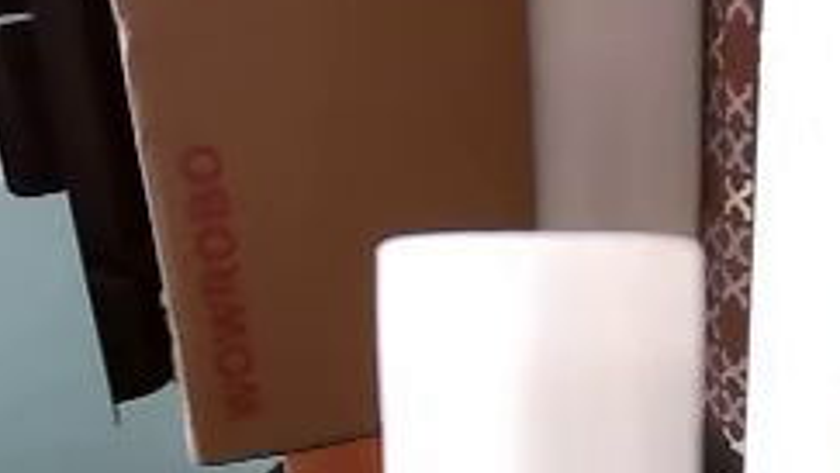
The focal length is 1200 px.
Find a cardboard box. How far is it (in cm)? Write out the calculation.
Location: (312, 56)
Opposite edges: (130, 95), (522, 51)
Apparent size = √((522 − 130)² + (95 − 51)²) = 394 px
Real size ≈ 20.1 cm
Distance = focal length × real size / apparent size = 1200 × 20.1 / 394 = 61.2 cm
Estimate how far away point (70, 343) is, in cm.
287.3
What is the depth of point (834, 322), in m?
0.38
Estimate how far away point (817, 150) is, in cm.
37.0
